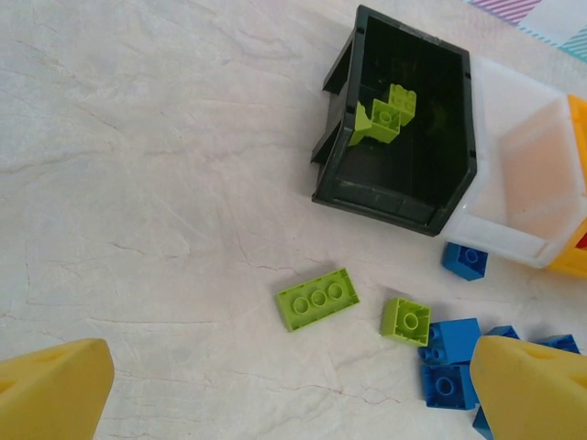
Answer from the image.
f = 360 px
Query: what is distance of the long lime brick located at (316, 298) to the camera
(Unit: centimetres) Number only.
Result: 29
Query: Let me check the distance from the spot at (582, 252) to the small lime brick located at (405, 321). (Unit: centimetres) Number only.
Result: 19
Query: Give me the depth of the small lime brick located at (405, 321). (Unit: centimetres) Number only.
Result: 30
